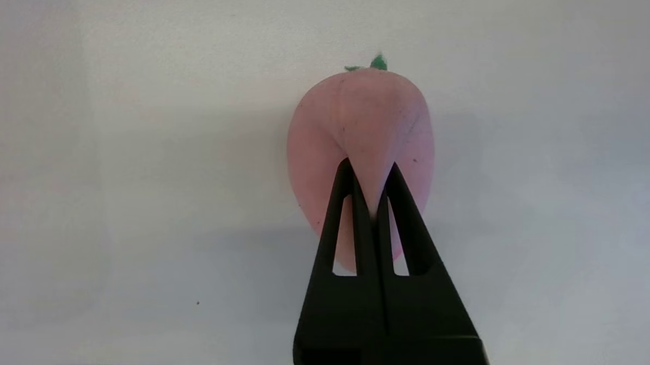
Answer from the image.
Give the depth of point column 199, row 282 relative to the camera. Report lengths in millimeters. 224
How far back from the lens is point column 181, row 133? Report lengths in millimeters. 209
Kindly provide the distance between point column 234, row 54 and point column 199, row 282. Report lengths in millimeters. 141
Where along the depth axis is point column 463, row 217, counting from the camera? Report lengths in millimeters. 228
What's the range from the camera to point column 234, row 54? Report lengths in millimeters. 202
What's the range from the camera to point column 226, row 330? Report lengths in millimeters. 230
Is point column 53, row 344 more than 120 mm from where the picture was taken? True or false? True
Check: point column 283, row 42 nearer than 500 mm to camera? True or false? True
